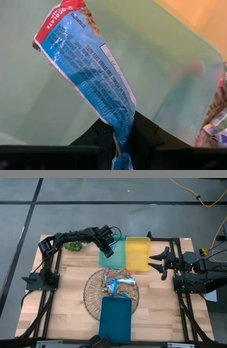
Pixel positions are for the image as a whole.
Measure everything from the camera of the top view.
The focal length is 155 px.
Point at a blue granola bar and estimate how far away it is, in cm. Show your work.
Position in the image: (88, 67)
Edge pixels: (51, 11), (127, 143)
Apparent size = √((127 - 51)² + (143 - 11)²) = 152 px
True size ≈ 7.4 cm
Depth = focal length · true size / apparent size = 155 · 7.4 / 152 = 7.5 cm
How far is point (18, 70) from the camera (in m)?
0.162
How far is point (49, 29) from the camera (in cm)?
6.6
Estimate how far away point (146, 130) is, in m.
0.070
